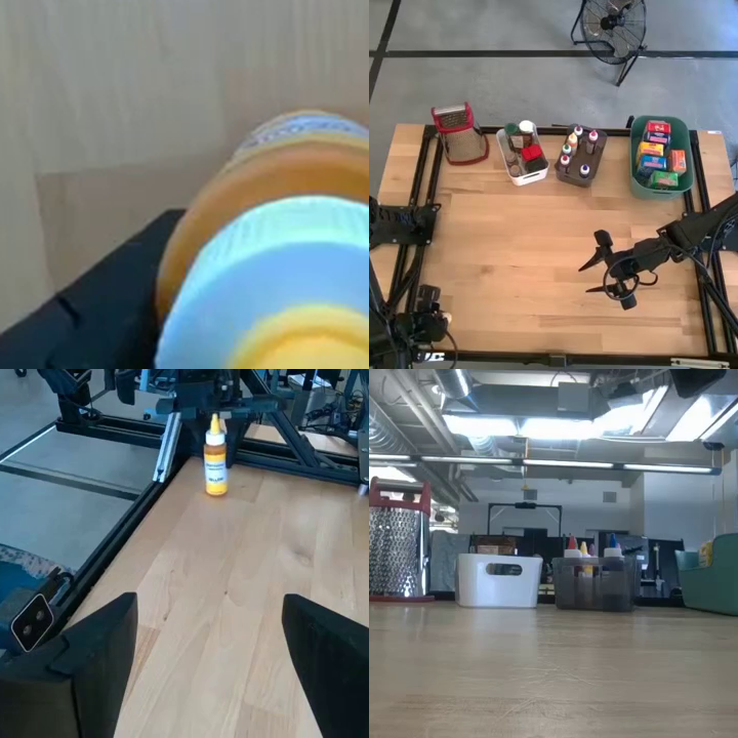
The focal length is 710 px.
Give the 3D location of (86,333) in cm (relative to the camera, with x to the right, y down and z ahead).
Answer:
(-0.9, 1.4, 6.9)

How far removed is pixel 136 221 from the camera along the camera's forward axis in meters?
0.164

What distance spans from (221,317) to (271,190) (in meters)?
0.020

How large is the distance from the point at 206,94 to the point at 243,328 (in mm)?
102

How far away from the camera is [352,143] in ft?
0.267

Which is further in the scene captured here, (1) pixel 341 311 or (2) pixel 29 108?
(2) pixel 29 108

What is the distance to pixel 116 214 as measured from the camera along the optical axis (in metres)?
0.165

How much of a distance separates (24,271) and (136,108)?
49 millimetres

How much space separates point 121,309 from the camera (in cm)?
7.4

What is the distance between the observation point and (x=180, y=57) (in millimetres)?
155

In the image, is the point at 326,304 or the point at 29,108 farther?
the point at 29,108

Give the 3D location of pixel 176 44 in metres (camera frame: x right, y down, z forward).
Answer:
(-0.002, -0.031, 0.155)

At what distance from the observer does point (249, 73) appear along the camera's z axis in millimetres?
151

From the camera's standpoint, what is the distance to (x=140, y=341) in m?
0.072

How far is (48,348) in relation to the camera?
0.067 m

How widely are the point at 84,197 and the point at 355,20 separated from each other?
7.3 centimetres

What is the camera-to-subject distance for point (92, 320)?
0.072 meters

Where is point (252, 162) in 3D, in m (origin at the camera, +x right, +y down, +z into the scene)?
(0.008, -0.003, 0.078)

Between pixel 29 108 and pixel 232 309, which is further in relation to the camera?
pixel 29 108

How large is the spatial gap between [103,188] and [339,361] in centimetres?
11.7
